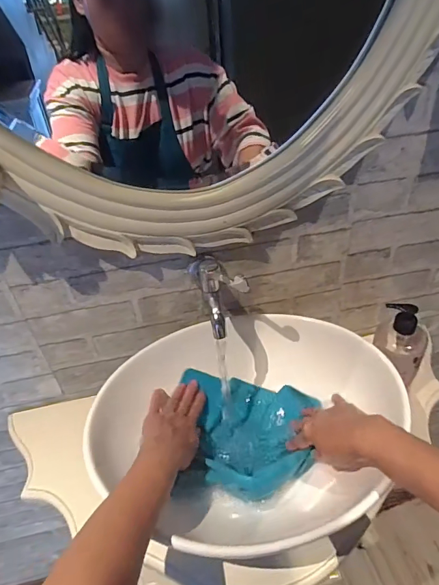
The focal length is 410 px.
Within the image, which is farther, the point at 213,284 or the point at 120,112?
the point at 120,112

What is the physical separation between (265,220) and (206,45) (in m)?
2.367

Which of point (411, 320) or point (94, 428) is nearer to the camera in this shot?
point (94, 428)

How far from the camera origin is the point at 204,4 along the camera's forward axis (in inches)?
91.73

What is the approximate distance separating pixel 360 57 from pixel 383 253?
298 millimetres

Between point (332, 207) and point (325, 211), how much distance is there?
1.0cm

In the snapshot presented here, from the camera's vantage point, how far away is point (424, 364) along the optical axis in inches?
27.20

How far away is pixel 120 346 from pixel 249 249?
26.2cm

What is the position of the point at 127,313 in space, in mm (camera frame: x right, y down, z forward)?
(-139, 32, 614)

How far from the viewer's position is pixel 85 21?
0.888 metres

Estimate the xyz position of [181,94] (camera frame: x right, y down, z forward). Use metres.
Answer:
(-0.089, -0.460, 0.944)

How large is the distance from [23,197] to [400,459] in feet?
1.580

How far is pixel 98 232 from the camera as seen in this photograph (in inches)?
19.78

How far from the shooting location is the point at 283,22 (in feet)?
2.682

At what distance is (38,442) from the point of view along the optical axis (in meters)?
0.663

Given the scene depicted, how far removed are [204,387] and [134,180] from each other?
0.568m

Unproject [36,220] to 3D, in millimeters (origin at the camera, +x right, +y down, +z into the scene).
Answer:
(-214, -84, 476)

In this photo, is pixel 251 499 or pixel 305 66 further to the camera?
pixel 305 66

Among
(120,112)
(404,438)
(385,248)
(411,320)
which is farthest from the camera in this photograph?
(120,112)

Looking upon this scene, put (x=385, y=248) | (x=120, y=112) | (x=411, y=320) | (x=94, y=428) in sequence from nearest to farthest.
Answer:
(x=94, y=428) < (x=411, y=320) < (x=385, y=248) < (x=120, y=112)

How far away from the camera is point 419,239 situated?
646mm

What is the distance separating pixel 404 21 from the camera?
430 mm

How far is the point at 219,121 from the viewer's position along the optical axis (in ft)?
3.177
